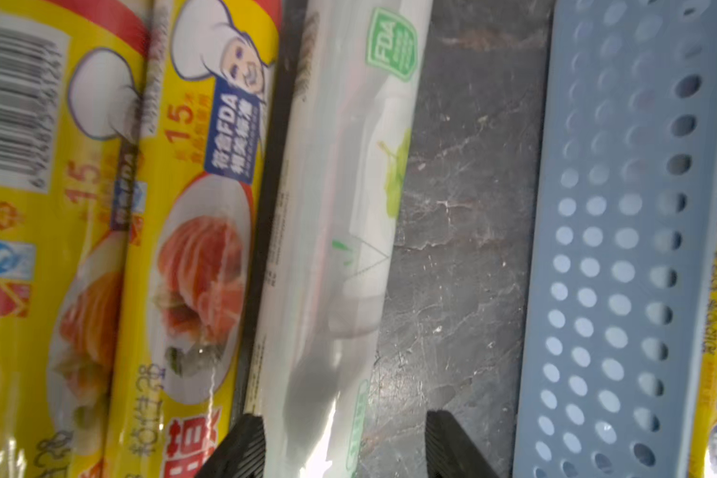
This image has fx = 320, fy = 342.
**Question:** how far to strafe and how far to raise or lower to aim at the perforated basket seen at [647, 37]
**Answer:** right by 14.1 centimetres, then up by 10.5 centimetres

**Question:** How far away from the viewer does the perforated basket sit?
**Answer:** approx. 14.5 centimetres

